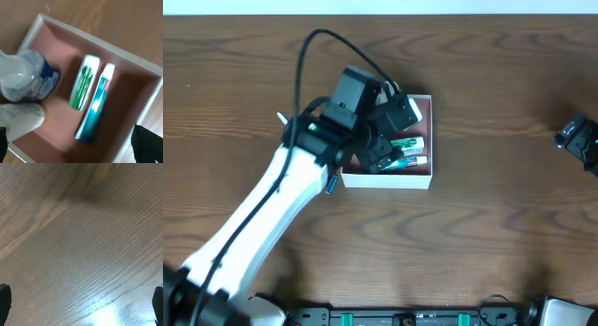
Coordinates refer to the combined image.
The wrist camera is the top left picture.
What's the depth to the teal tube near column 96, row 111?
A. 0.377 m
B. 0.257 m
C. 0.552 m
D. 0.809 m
B. 0.257 m
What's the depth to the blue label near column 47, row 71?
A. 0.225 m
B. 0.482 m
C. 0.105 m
A. 0.225 m
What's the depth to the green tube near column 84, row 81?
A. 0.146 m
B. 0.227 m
B. 0.227 m
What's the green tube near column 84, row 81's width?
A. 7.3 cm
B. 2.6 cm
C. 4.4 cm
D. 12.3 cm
B. 2.6 cm
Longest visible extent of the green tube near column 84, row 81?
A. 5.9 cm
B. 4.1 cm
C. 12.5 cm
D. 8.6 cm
D. 8.6 cm
